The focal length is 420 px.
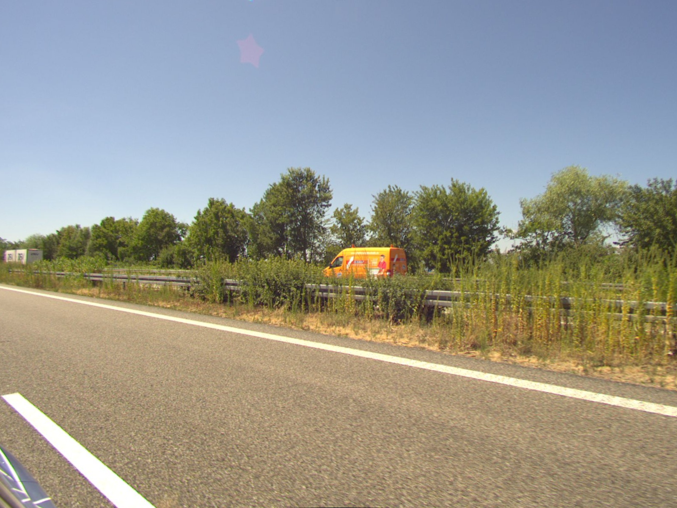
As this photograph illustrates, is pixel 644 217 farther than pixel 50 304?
Yes

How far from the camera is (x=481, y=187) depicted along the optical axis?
33.2m

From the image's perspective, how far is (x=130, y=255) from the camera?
7423cm

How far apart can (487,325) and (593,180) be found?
2864 cm

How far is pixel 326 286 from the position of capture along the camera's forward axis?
1037 centimetres

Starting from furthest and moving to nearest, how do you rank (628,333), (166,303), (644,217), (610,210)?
1. (610,210)
2. (644,217)
3. (166,303)
4. (628,333)

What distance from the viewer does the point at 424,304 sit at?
858 cm

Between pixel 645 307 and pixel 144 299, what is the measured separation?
1450 centimetres

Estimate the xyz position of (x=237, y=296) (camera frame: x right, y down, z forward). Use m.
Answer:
(-3.11, 1.27, 13.04)

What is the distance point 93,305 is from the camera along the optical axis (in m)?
13.8

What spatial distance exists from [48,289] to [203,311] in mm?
14289

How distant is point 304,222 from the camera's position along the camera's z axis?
137ft

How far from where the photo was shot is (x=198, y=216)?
186ft

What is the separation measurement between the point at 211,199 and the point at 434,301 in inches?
1953

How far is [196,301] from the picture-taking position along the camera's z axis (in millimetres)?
13238

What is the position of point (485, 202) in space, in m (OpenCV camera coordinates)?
(11.03, -3.77, 31.65)

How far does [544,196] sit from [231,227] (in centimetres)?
3570

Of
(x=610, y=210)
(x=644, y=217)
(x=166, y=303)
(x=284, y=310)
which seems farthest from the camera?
(x=610, y=210)

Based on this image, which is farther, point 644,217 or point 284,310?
point 644,217

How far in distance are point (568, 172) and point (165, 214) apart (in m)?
58.5

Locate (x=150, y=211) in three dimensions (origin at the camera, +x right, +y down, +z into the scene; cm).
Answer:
(-3252, -727, 7357)

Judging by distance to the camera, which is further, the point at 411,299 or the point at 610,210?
the point at 610,210

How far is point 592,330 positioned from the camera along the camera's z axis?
6.39 metres
